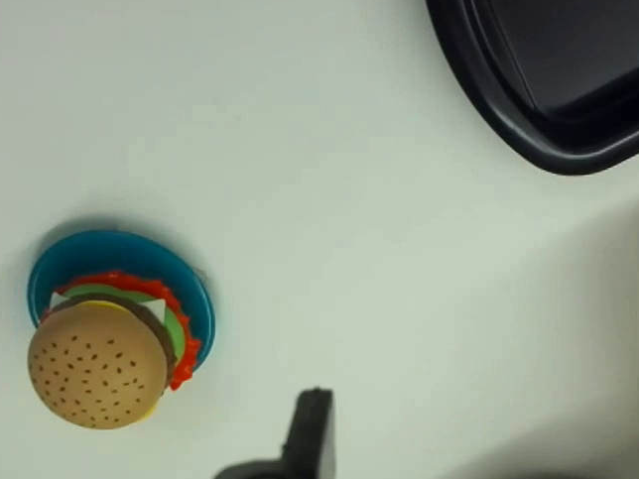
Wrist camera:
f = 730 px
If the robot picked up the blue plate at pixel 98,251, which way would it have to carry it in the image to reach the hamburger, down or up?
down

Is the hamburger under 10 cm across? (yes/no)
yes

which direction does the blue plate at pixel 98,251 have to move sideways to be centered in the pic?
right

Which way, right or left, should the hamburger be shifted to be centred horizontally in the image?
right

